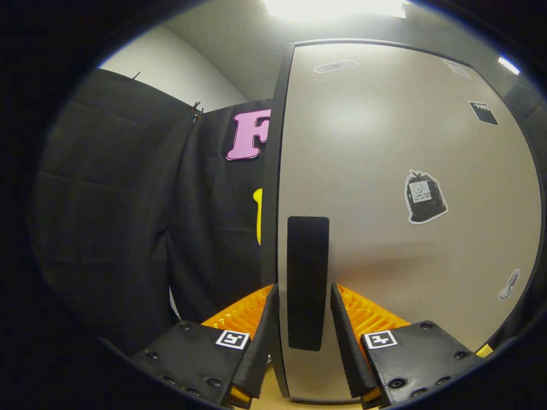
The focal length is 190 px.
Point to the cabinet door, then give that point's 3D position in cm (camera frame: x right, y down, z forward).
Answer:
[395, 239], at (10.6, 3.5, 13.1)

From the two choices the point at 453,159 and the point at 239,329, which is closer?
the point at 239,329

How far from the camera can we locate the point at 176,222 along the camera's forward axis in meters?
0.678

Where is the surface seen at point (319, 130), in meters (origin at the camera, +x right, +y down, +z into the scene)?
(0.046, -0.090, 0.173)

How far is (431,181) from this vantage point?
12.1cm

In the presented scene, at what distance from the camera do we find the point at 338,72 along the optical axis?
0.175 m

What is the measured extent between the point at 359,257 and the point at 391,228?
4.2 centimetres

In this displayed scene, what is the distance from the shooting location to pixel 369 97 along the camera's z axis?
15.4 cm

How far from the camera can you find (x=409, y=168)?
13.2 cm

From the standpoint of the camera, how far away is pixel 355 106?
16.0cm

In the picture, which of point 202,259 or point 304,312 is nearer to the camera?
point 304,312

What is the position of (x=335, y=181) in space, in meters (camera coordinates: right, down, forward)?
(0.057, -0.025, 0.160)

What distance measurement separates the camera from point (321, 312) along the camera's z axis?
0.432 ft

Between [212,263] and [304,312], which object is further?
[212,263]

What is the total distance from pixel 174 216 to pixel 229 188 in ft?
0.939

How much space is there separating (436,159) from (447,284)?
0.144m

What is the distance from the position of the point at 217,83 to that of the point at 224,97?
282 mm

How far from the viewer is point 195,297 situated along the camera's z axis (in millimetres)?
649
